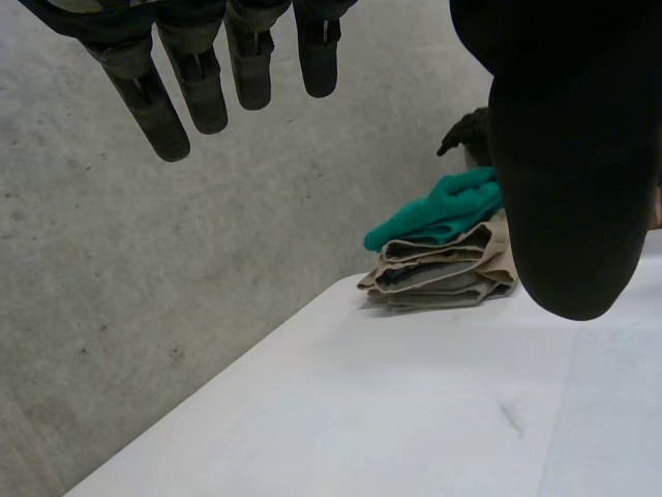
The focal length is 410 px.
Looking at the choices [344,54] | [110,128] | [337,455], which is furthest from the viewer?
[344,54]

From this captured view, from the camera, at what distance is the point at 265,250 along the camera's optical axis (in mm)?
831

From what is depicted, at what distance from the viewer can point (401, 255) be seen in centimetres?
60.6

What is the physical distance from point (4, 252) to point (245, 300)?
37.7 centimetres

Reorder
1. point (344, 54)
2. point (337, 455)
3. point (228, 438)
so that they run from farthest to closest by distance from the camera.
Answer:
point (344, 54), point (228, 438), point (337, 455)

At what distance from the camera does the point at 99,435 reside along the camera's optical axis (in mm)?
566

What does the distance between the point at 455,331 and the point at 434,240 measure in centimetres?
12.6

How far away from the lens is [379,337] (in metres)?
0.595

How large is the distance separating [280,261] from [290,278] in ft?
0.139

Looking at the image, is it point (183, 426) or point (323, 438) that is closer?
point (323, 438)

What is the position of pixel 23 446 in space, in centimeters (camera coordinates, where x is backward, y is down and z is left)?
(-50.3, 24.3, 38.6)

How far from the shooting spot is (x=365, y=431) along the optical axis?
16.05 inches

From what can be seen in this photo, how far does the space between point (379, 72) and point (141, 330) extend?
1.025 metres

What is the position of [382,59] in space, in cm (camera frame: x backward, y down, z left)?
(-128.3, -61.1, -15.9)

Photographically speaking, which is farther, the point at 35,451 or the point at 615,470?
the point at 35,451

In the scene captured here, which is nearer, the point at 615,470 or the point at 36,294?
the point at 615,470

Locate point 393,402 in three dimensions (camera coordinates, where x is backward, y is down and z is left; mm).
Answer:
(-435, 161, -66)

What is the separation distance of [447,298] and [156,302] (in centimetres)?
45.4

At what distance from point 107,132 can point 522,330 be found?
659 mm

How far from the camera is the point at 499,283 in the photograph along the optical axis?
570 millimetres

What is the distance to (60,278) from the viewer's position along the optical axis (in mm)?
558

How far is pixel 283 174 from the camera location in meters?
0.898

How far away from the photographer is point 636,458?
0.907ft
